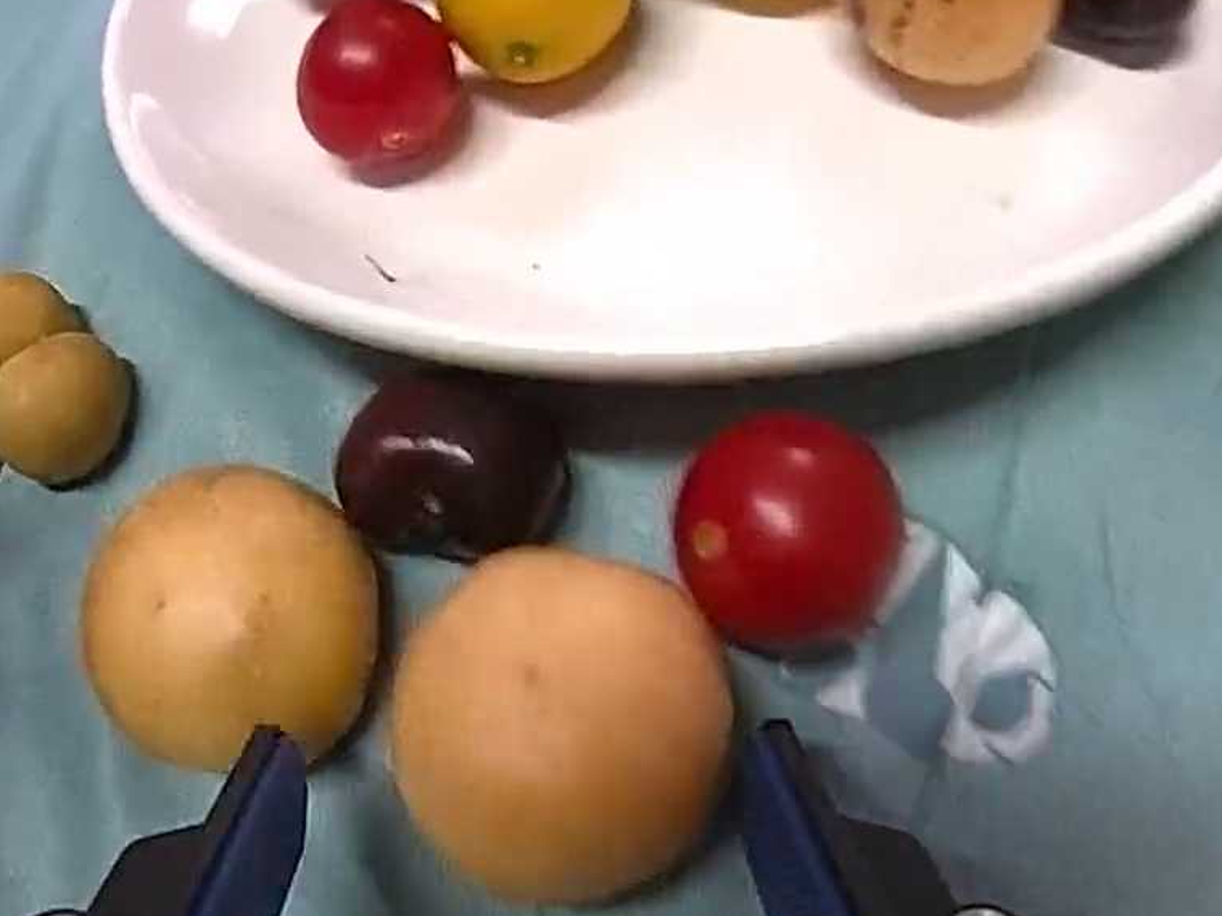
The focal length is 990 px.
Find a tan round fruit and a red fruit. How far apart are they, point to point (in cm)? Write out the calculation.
Tan round fruit: pixel (559, 725), depth: about 10.7 cm
Red fruit: pixel (783, 514), depth: about 11.6 cm
Gap in the image plane: about 3.6 cm
Depth gap = 11.6 - 10.7 = 0.9 cm
Straight-line distance = sqrt(gap in the image plane^2 + depth gap^2) = sqrt(3.6^2 + 0.9^2) = 3.7 cm
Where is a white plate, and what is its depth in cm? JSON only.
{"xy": [730, 202], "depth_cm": 15.9}
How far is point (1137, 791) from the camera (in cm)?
11.2
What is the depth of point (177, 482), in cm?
13.5
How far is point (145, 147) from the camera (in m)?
0.165
